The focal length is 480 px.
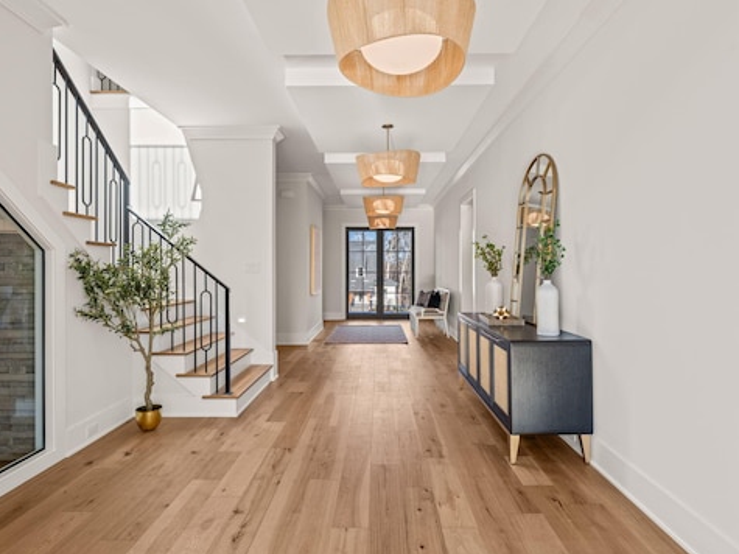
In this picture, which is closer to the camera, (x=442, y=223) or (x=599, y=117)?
(x=599, y=117)

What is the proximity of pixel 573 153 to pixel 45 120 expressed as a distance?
11.5 ft

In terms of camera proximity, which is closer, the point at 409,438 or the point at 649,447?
the point at 649,447

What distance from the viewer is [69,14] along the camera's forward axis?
2.98 m

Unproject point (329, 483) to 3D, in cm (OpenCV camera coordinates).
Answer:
(-23, 118, 277)

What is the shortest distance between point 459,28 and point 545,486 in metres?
2.40

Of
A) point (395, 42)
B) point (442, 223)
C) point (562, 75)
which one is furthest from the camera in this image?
point (442, 223)

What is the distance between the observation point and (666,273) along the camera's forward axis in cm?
222

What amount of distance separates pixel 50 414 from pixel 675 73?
395 centimetres

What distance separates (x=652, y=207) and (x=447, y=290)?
6.88 m

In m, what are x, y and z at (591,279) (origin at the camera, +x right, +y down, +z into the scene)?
(1.39, 0.01, 2.99)

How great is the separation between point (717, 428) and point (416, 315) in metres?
7.24

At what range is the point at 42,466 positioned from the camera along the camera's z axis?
9.76 ft

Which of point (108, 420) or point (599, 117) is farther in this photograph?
point (108, 420)

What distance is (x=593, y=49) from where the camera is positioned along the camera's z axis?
9.52 feet

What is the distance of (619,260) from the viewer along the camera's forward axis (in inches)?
104

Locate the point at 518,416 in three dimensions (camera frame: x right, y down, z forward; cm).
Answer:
(90, 84, 290)

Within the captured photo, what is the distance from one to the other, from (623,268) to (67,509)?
319cm

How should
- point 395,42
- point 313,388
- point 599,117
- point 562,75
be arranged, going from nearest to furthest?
point 395,42 < point 599,117 < point 562,75 < point 313,388

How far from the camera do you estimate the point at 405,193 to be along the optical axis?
31.2 feet

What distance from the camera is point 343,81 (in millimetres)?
3679

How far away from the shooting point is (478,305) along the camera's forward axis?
6396mm

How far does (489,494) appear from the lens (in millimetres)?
2624
